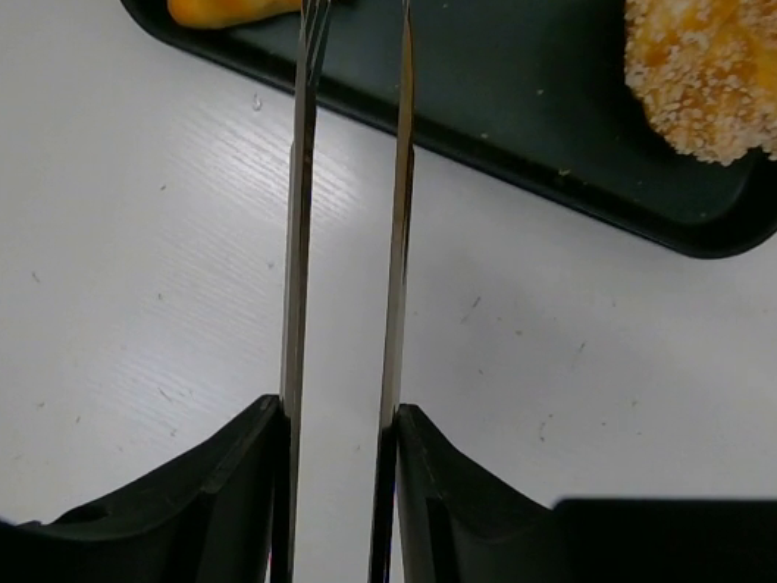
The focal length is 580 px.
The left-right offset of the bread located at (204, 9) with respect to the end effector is 67 millimeters to the left.
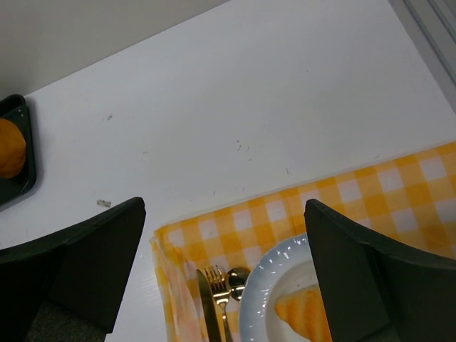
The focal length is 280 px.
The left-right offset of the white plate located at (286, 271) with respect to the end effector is 69 millimeters to the right.
